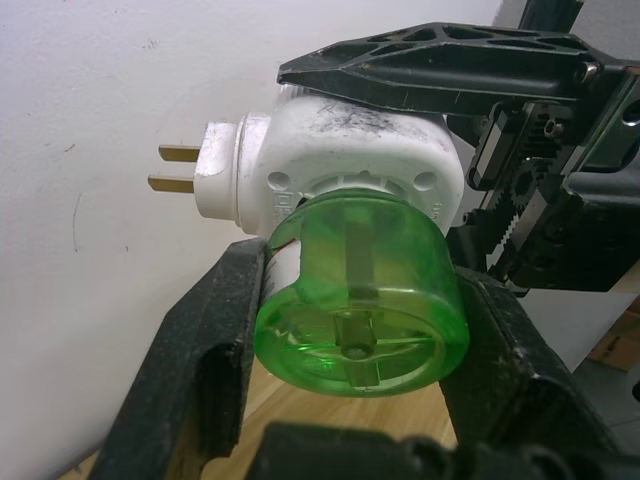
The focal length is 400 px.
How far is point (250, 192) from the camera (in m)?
0.10
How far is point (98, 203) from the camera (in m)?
0.22
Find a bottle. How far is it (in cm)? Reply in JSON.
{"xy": [361, 315], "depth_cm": 7.0}
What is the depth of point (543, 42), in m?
0.09
